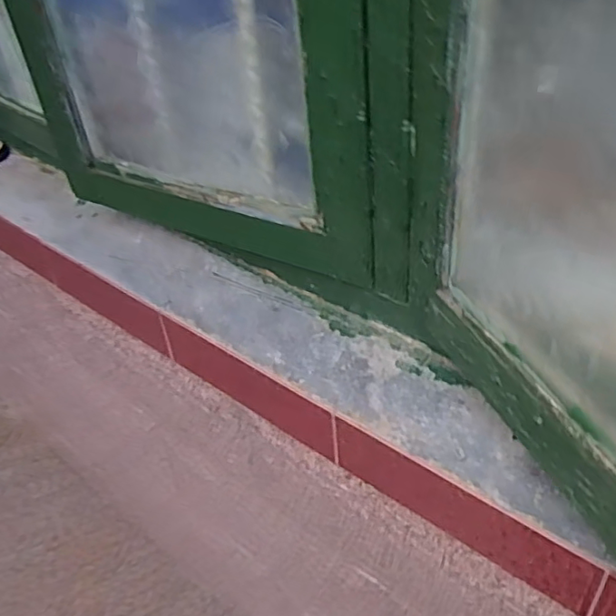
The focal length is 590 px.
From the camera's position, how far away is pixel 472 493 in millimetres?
443

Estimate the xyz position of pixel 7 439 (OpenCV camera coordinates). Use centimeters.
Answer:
(-83.2, 36.4, 178.7)

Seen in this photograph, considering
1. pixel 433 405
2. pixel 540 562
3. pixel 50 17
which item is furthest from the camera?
pixel 50 17

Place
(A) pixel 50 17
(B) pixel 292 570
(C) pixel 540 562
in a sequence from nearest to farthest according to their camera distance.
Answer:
(C) pixel 540 562, (A) pixel 50 17, (B) pixel 292 570

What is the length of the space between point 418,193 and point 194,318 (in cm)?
29.8

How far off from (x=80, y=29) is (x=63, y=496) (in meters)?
1.401

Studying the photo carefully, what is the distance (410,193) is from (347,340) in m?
0.179

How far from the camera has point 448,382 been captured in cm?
51.8

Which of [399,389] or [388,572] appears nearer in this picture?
[399,389]

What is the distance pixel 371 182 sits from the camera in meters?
0.472

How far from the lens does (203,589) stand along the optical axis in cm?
140.6

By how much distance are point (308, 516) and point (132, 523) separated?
3.258 ft

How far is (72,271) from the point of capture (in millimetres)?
738

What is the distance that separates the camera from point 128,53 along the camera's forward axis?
0.609 metres

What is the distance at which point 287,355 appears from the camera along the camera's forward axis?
57.2 centimetres

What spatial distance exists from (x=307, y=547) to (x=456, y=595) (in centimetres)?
24.9

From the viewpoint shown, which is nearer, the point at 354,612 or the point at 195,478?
the point at 354,612

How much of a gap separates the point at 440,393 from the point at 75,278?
18.28 inches

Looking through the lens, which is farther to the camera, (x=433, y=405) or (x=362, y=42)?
(x=433, y=405)

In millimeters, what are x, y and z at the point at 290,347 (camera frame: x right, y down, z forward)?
(-13, 36, 580)

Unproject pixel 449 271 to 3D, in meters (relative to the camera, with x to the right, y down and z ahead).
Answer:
(0.110, -0.029, 0.441)

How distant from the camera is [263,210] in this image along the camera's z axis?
22.79 inches

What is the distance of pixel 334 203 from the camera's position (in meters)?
0.516
